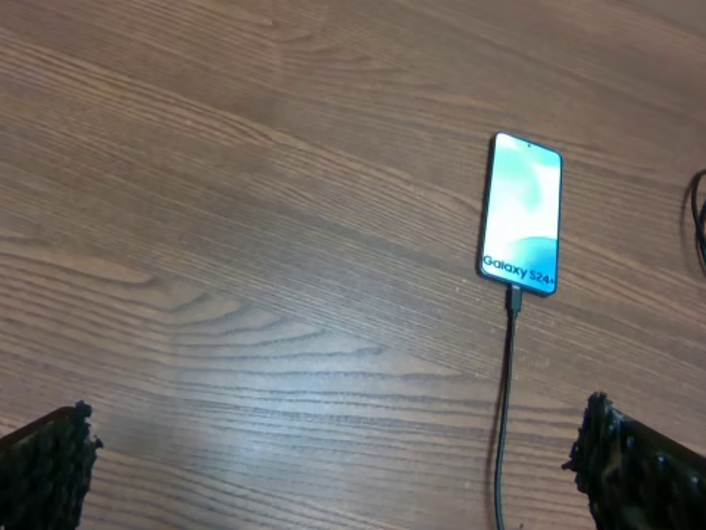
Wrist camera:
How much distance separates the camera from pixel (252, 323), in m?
0.356 m from the camera.
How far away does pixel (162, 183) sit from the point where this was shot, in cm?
It's roughly 37.3 cm from the lens.
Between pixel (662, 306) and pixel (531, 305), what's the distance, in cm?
Roughly 14.6 cm.
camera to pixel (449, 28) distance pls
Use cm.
Roughly 52.9 cm from the viewpoint.
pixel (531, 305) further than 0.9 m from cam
no
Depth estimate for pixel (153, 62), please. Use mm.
Somewhere near 408 mm.
